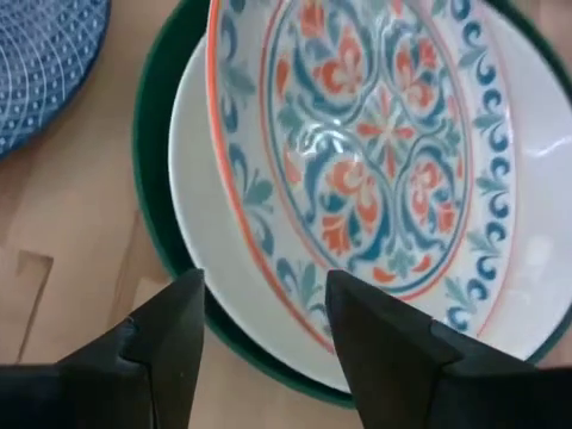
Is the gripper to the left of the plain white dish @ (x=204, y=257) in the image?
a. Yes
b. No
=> b
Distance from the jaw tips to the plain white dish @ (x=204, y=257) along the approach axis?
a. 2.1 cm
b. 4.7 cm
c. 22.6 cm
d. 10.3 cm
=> b
